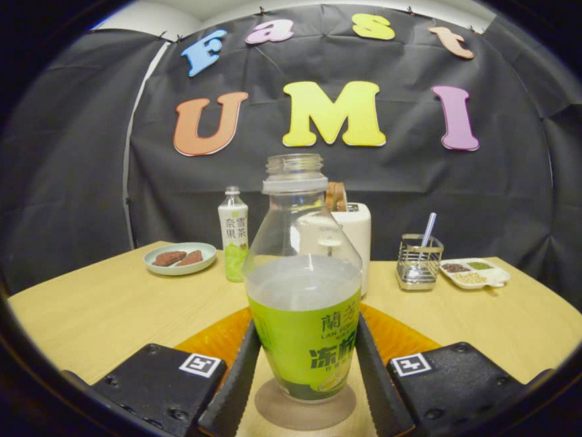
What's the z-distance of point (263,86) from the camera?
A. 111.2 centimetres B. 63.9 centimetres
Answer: B
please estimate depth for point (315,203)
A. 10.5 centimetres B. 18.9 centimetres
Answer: A
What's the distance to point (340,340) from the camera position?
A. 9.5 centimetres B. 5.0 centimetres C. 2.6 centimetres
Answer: A
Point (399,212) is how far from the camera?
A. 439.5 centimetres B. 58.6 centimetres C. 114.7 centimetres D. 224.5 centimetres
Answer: B
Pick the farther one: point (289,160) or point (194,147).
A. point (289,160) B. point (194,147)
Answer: B
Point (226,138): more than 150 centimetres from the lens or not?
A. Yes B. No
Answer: B
